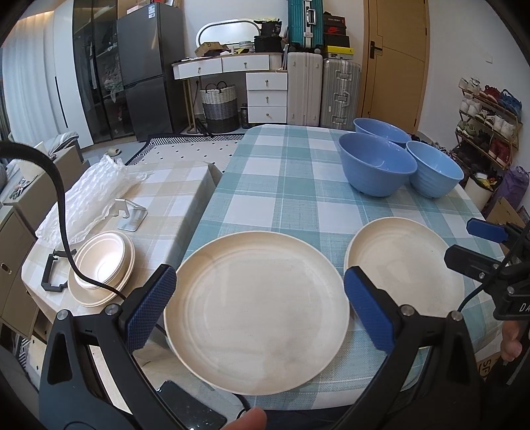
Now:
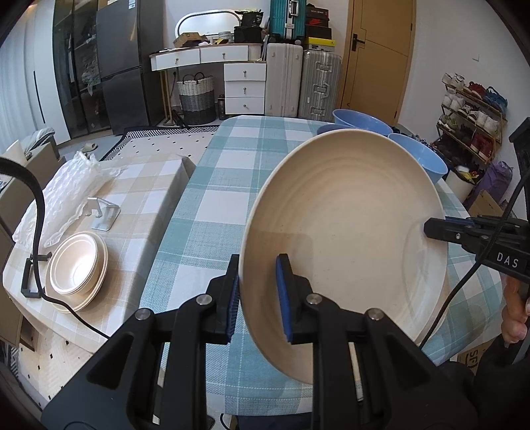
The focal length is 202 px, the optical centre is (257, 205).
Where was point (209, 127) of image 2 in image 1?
[233, 135]
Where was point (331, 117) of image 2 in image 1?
[352, 125]
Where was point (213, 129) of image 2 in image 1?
[236, 138]
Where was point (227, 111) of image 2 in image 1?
[250, 120]
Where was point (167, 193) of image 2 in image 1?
[194, 198]
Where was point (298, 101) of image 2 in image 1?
[320, 109]
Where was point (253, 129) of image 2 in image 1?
[278, 138]
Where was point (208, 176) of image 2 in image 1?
[235, 182]
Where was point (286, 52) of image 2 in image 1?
[306, 61]
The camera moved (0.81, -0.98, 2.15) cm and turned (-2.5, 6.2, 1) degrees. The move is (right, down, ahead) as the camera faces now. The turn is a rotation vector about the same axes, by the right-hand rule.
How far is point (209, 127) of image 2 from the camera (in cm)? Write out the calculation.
Match in image 1: (233, 135)
Lens distortion: too large to triangulate
Depth ≈ 211.3 cm
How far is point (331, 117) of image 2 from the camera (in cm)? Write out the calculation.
Match in image 1: (352, 125)
Lens distortion: too large to triangulate
Depth ≈ 216.7 cm
